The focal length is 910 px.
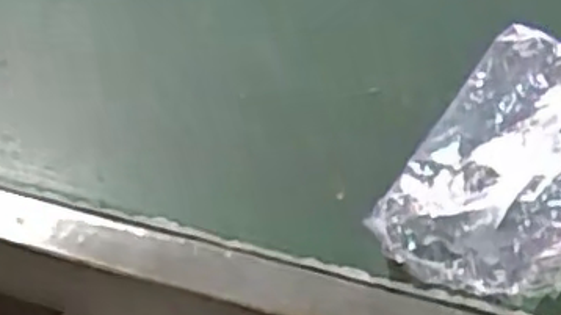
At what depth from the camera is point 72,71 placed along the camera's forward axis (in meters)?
1.178

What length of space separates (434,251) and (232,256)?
16.2 centimetres

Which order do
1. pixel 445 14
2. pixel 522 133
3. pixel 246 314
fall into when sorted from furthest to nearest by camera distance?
pixel 445 14 > pixel 522 133 > pixel 246 314

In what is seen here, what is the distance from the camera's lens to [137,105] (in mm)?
1177

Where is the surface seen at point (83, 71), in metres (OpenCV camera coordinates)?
(-0.257, -0.112, 1.177)

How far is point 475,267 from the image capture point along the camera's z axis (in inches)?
28.48

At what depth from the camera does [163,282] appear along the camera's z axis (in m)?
0.721

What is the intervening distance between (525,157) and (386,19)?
0.420 meters

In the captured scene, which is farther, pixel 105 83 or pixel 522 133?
pixel 105 83

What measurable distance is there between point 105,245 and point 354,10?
548mm

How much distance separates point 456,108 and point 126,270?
31.0 cm

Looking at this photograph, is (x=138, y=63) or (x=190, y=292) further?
(x=138, y=63)

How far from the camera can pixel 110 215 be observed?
0.765m

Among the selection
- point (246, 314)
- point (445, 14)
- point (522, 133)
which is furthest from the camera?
point (445, 14)

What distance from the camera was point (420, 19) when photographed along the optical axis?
3.625ft

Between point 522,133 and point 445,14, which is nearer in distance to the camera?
point 522,133

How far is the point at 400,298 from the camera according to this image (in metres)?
0.711

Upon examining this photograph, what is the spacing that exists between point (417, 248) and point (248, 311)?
5.70 inches

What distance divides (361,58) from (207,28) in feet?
0.679

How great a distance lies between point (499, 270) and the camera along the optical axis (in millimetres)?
718

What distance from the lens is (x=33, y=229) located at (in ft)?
2.481

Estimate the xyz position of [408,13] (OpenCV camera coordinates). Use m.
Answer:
(0.155, -0.176, 1.124)

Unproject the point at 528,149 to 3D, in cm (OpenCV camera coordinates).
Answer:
(20.5, -0.6, 76.2)
